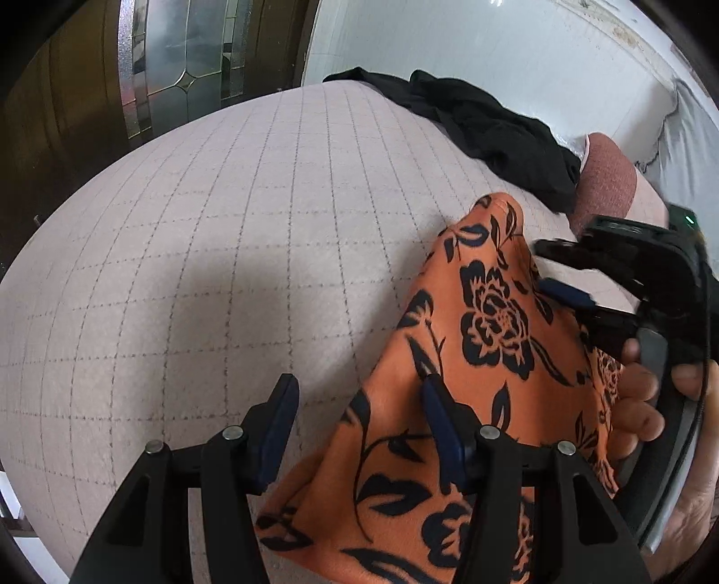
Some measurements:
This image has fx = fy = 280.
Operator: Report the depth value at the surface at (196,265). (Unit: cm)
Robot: Maybe 15.4 centimeters.
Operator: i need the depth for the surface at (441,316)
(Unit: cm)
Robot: Approximately 13.9 centimeters.
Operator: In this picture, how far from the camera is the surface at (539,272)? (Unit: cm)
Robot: 24.4 centimeters.
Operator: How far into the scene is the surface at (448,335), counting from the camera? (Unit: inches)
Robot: I'd estimate 5.4 inches.
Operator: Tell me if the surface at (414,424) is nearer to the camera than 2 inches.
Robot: no
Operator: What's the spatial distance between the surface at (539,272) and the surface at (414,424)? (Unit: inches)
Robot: Just about 9.1 inches.
